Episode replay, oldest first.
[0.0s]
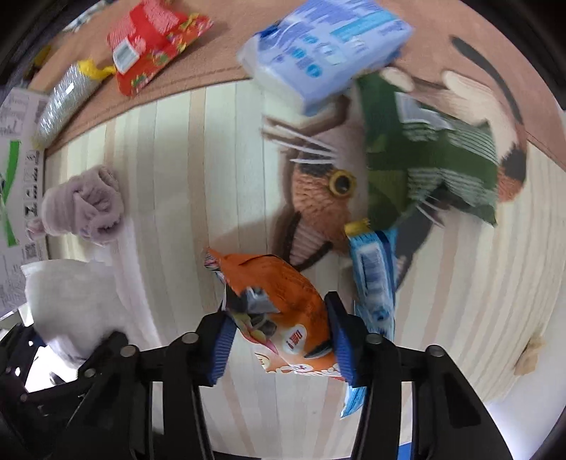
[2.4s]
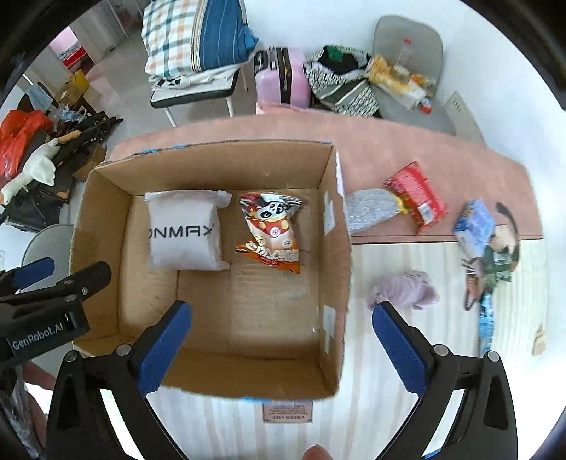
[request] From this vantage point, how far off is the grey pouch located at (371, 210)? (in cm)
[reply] 27.6 cm.
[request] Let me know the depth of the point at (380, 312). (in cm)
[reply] 10.1 cm.
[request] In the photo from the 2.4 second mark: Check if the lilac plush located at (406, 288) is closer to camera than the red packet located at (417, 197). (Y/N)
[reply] Y.
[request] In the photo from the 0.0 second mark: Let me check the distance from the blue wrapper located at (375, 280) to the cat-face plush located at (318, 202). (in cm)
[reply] 5.6 cm.
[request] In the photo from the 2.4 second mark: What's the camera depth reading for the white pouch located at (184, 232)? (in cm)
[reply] 24.5 cm.
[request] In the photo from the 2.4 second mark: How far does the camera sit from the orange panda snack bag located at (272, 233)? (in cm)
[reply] 25.5 cm.
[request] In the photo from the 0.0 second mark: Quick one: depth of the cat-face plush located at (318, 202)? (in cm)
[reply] 12.9 cm.
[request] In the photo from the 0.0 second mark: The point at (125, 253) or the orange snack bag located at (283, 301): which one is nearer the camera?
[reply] The orange snack bag located at (283, 301).
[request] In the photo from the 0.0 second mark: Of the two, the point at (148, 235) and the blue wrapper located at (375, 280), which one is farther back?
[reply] The point at (148, 235).
